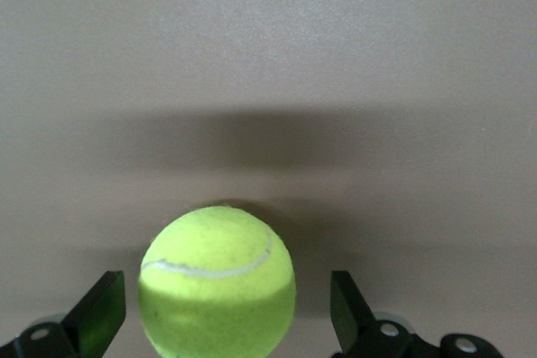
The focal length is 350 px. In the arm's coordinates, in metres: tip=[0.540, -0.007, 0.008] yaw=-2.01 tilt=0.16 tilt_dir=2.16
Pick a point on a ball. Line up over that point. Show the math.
Ball: at (217, 282)
Going straight down, the gripper lands at: (229, 277)
Offset right in the picture ≈ 0.002 m
Offset up in the picture ≈ 0.020 m
Picture right, in the arm's axes = (cos(yaw), sin(yaw)) = (cos(-2.01), sin(-2.01)) = (-0.425, -0.905)
Picture up, in the arm's axes = (-sin(yaw), cos(yaw)) = (0.905, -0.425)
Move = offset right * picture right + offset up * picture up = 0.002 * (-0.425, -0.905) + 0.020 * (0.905, -0.425) = (0.017, -0.010) m
Target = tip + move = (0.540, -0.007) + (0.017, -0.010) = (0.557, -0.017) m
Length of the move = sqrt(0.017^2 + (-0.010)^2) = 0.01972 m
Lined up to begin with (within 0.02 m)? 0.01972 < 0.02, so yes
